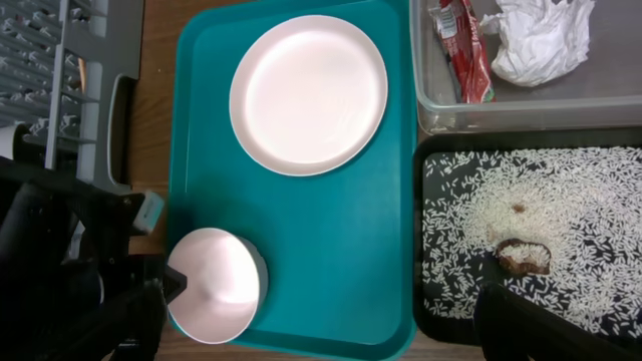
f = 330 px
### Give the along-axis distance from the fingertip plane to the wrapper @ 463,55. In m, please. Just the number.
0.28

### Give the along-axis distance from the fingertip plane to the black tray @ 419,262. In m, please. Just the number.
0.19

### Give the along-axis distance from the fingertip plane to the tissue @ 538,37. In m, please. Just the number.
0.23

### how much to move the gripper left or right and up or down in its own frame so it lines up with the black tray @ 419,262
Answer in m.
0.10 to the right; 0.14 down

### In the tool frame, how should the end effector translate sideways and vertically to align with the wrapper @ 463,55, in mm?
145 to the right; 49 up

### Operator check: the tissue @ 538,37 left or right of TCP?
right

